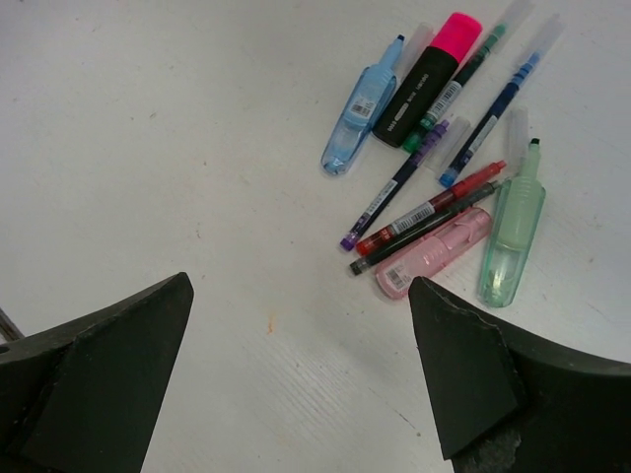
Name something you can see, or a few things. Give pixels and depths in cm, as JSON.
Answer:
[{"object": "pastel blue marker", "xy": [357, 118], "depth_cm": 27.5}, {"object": "pink-capped highlighter", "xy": [434, 74], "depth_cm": 26.9}, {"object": "pink marker", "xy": [434, 254], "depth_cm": 25.1}, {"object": "mint marker", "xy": [513, 232], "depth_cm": 24.5}]

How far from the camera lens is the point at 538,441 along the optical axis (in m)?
0.068

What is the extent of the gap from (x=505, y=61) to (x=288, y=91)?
0.161 meters

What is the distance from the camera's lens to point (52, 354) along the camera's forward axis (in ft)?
0.243

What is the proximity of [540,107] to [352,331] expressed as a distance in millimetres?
204

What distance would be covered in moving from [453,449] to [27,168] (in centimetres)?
39.0

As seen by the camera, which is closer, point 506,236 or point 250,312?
point 506,236

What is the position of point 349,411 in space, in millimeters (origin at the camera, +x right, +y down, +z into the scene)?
(23, 113, 257)

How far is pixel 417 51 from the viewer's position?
287 millimetres

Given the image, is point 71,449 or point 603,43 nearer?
point 71,449

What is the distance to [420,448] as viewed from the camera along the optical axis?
0.805ft

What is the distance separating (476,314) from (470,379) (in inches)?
0.70

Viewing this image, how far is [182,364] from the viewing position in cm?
28.2

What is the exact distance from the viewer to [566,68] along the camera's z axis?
0.880 feet

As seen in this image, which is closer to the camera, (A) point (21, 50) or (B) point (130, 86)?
(B) point (130, 86)

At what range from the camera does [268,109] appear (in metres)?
0.303

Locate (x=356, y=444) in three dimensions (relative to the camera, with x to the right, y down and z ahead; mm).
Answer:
(27, 133, 252)

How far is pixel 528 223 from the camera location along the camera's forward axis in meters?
0.244
